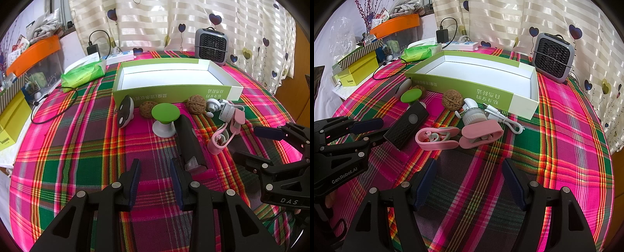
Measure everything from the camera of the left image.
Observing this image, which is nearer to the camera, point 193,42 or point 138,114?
point 138,114

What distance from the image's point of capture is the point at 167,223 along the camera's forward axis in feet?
0.28

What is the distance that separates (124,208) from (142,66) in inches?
11.56

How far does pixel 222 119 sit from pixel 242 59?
2.144ft

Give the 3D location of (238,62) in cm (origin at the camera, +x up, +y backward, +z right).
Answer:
(38.7, -45.6, 46.7)

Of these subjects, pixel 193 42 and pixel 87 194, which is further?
pixel 193 42

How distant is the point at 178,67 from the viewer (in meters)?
0.28

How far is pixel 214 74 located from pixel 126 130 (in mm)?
270

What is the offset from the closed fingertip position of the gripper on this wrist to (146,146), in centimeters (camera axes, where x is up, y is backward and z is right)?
(1.7, -1.3, -1.0)

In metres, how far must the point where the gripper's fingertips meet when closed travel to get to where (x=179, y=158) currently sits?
0.03

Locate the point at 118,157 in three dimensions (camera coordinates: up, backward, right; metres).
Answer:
(-0.030, -0.134, -0.043)

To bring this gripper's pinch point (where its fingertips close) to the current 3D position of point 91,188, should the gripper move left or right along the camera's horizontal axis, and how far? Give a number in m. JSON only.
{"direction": "left", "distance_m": 0.070}

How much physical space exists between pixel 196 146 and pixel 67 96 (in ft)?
1.03

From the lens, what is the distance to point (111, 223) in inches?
1.72

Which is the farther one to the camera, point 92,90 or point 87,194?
point 92,90

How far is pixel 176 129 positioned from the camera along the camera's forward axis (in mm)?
135

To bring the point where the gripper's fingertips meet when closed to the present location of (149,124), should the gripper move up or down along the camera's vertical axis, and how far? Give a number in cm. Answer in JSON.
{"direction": "up", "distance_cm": 4.5}

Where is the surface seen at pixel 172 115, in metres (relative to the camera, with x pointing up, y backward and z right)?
(0.018, -0.133, 0.020)

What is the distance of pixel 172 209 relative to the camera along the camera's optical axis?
9.6cm

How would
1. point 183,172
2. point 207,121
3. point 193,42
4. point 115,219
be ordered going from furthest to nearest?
1. point 193,42
2. point 207,121
3. point 183,172
4. point 115,219

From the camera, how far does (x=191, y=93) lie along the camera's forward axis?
7.06 inches

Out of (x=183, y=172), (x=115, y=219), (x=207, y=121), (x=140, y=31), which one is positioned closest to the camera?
(x=115, y=219)

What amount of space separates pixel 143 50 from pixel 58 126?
0.46 metres

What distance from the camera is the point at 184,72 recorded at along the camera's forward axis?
0.27 metres

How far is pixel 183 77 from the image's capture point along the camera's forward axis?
0.25 metres

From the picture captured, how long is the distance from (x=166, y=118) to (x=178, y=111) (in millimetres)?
18

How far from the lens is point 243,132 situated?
15.0 cm
